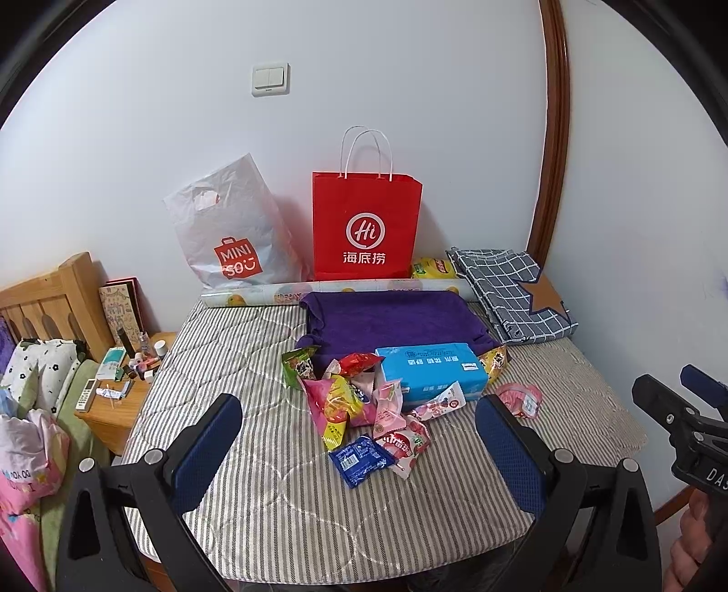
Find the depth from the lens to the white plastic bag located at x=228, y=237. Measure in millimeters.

Roughly 514 millimeters

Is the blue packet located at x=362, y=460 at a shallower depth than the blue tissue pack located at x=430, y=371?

Yes

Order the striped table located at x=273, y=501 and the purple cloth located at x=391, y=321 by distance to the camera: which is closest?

The striped table

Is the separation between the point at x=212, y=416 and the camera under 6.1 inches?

Yes

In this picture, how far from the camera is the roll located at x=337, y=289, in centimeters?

Roughly 59.5 centimeters

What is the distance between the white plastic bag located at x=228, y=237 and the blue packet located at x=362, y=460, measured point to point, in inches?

Roughly 18.9 inches

